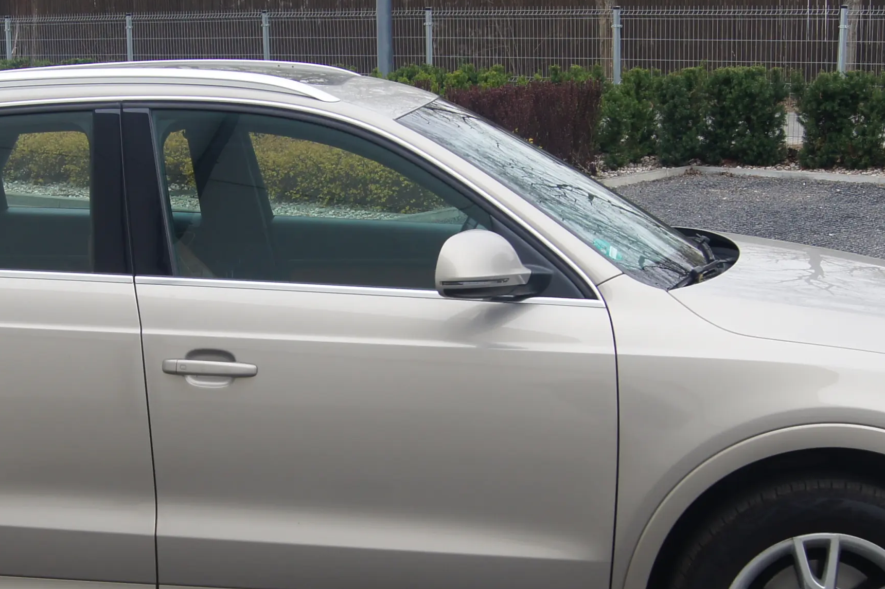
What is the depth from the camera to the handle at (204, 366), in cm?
482.6
